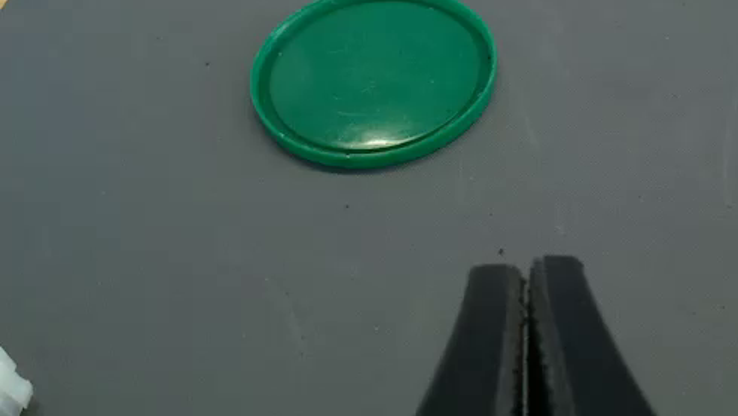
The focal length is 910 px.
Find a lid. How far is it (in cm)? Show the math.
Pixel: (374, 77)
Edge pixels: (250, 84), (496, 70)
Size in the image = √((496 - 250)² + (84 - 70)²) = 246 px
Physical size ≈ 8.6 cm
Distance from the camera = focal length · physical size / size in the image = 910 · 8.6 / 246 = 31.8 cm
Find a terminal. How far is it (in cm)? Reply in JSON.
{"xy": [9, 386], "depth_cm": 24.2}
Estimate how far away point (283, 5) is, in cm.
36.4
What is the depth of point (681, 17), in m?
0.349
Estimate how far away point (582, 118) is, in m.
0.313
